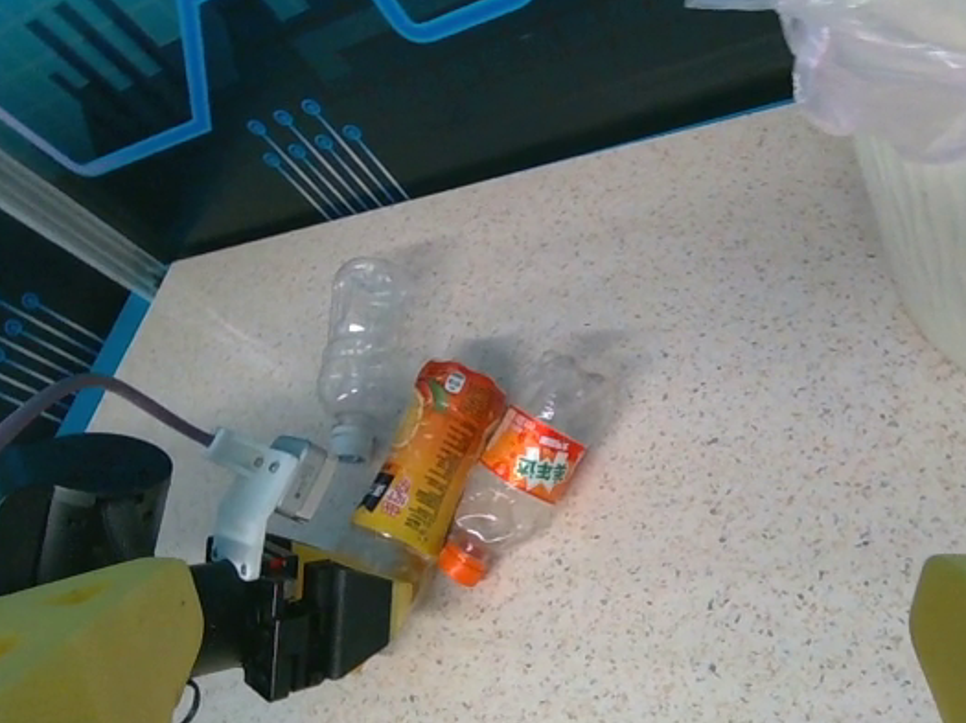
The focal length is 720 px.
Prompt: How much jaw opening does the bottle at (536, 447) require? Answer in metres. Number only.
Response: 0.054

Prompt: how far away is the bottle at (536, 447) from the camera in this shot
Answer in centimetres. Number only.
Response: 43.3

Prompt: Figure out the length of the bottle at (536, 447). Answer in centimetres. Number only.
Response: 15.2

